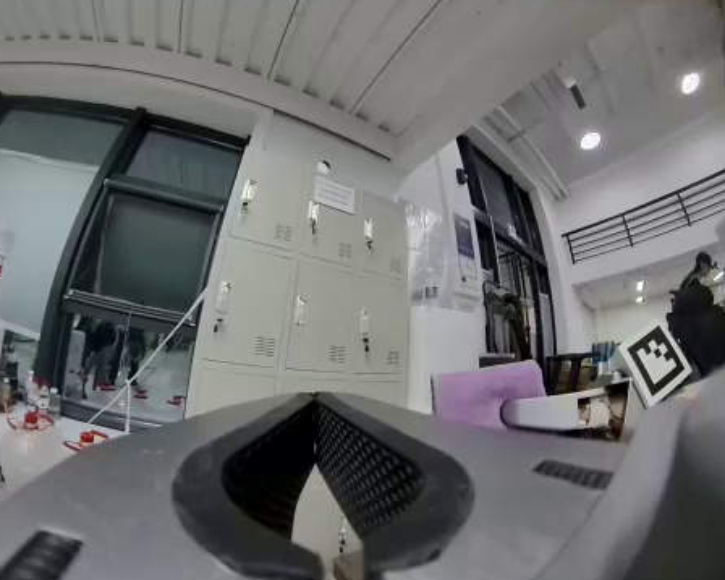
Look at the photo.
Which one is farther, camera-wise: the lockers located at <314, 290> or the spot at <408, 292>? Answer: The spot at <408, 292>.
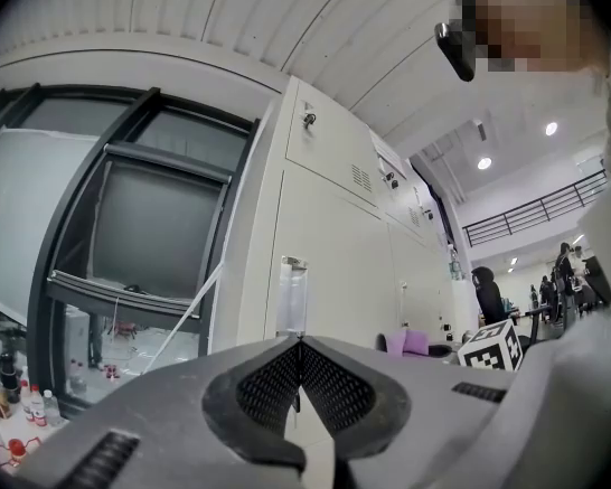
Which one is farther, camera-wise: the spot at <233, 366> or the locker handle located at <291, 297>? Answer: The locker handle located at <291, 297>.
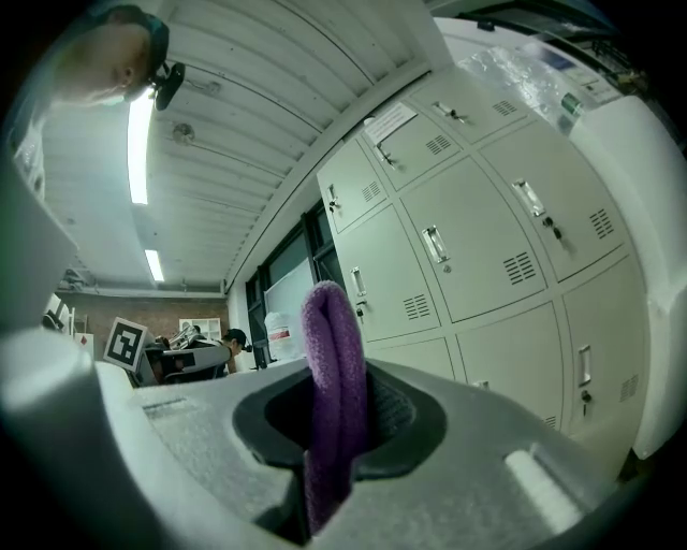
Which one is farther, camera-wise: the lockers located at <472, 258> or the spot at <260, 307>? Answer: The spot at <260, 307>.
